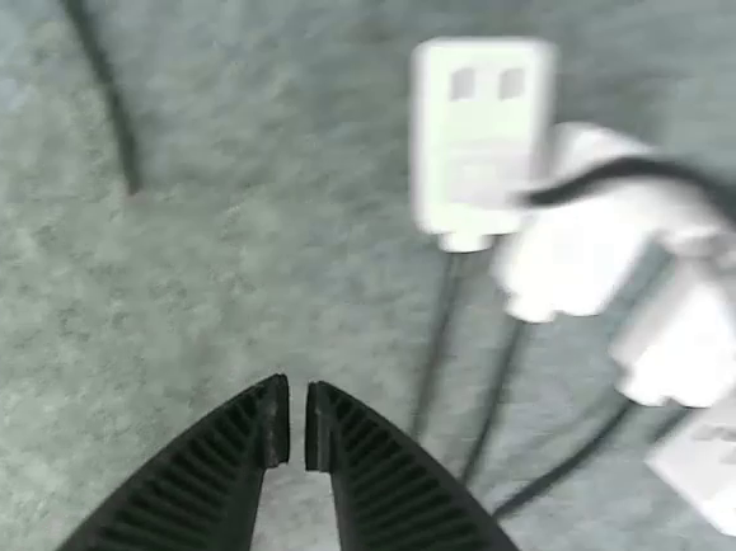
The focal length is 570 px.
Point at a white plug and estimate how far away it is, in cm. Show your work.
Location: (483, 89)
Opposite edges: (480, 248), (484, 39)
Size in pixels = sqrt((484 - 480)**2 + (248 - 39)**2) = 209 px
Actual size ~ 5.8 cm
Depth = focal length * actual size / size in pixels = 570 * 5.8 / 209 = 15.8 cm
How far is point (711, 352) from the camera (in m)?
0.173
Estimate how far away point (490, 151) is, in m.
0.152
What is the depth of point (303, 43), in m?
0.160
